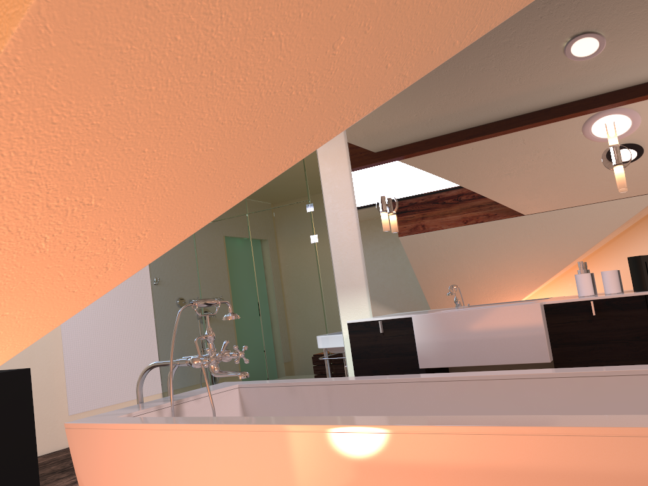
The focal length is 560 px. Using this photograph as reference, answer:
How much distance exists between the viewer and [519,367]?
9.86 feet

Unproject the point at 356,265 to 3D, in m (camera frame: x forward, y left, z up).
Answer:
(3.49, -0.20, 0.00)

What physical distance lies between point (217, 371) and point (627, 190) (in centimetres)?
215

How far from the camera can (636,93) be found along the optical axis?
2.75 m

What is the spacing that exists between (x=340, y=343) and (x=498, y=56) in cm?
198

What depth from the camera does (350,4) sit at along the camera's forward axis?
67 centimetres

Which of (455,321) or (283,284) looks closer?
(455,321)

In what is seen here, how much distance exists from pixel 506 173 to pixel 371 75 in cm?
241

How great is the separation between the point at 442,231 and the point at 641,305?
1122 mm

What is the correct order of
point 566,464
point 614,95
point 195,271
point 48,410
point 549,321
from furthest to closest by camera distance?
point 195,271 → point 48,410 → point 614,95 → point 549,321 → point 566,464

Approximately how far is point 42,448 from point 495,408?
4.14m

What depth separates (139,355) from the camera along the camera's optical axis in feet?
18.4

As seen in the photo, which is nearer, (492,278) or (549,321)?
(549,321)

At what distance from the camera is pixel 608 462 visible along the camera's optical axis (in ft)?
3.43

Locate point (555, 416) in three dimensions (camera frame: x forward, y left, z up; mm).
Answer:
(1167, -482, -315)

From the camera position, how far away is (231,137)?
0.76 metres

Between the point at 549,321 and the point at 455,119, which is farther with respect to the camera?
the point at 455,119

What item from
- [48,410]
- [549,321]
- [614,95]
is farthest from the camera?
[48,410]

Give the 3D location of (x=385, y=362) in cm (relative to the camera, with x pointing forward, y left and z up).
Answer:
(298, -33, -52)

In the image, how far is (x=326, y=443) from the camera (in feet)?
4.42

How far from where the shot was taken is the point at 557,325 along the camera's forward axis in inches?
101

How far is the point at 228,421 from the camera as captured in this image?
1529 millimetres

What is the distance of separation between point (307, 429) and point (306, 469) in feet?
0.32
